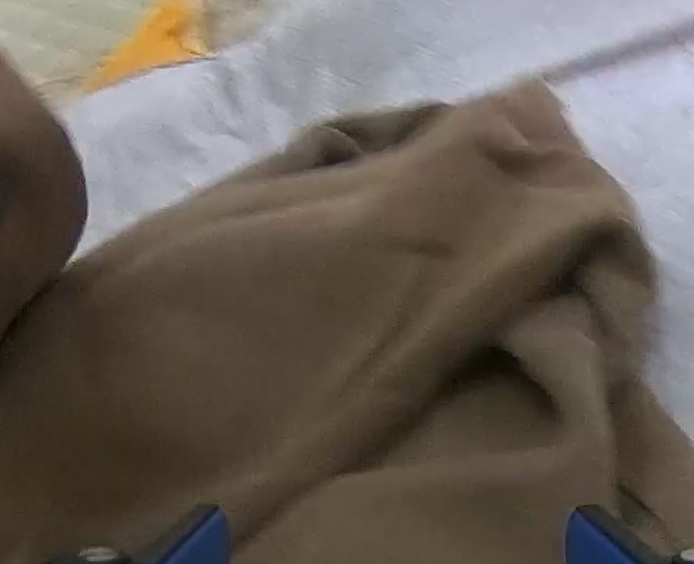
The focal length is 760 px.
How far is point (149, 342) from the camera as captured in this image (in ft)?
1.103

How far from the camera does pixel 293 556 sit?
0.922 ft

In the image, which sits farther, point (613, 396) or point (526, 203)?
point (526, 203)

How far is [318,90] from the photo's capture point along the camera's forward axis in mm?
704

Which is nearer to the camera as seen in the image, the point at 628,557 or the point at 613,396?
the point at 628,557

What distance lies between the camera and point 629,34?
2.044ft

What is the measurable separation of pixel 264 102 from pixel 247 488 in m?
0.498

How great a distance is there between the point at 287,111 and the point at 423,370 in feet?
1.488

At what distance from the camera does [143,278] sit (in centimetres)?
34.7

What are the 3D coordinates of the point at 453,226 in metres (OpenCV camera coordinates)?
(0.051, -0.027, 0.369)

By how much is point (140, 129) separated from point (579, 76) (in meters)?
0.428

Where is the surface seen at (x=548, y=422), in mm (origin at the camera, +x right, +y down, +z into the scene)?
(78, 54, 290)

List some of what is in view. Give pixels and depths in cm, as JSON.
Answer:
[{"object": "garment", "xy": [366, 338], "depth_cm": 34.3}]

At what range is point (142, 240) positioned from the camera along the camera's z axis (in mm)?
369

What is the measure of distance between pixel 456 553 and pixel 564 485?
0.044 metres

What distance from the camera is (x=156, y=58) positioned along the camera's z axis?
0.935 meters

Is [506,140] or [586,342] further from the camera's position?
[506,140]

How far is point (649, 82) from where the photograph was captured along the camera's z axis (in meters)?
0.573
